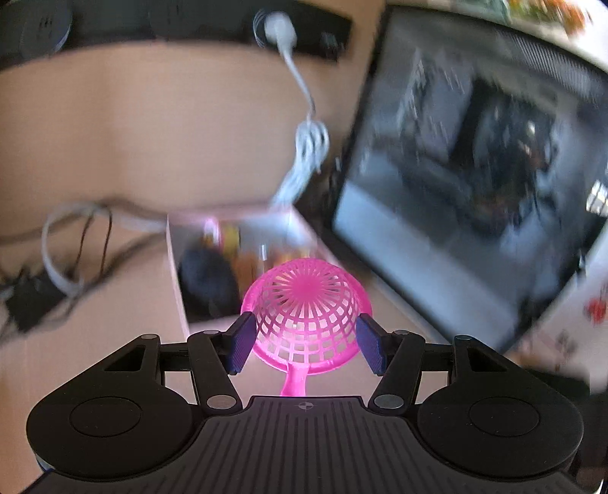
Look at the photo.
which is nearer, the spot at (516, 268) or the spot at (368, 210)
The spot at (516, 268)
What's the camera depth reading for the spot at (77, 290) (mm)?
278 millimeters
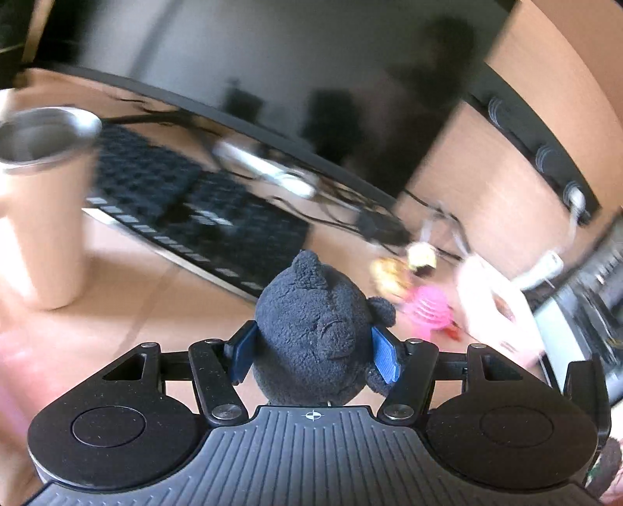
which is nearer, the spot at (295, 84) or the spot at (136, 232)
The spot at (136, 232)
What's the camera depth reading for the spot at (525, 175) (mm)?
469 millimeters
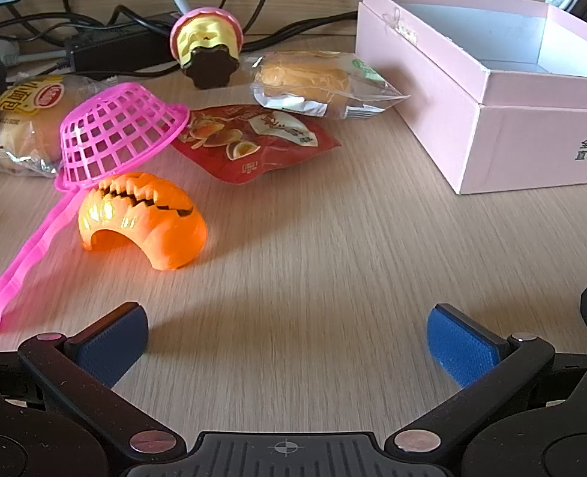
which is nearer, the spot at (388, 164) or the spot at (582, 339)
The spot at (582, 339)
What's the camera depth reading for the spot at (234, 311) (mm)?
164 millimeters
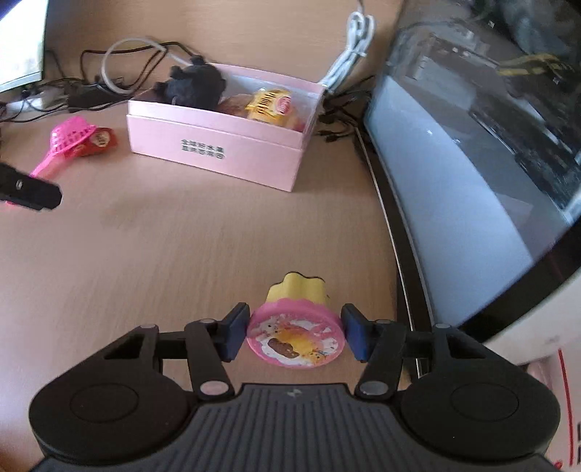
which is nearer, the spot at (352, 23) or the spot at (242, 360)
The spot at (242, 360)
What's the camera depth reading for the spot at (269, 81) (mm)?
360 millimeters
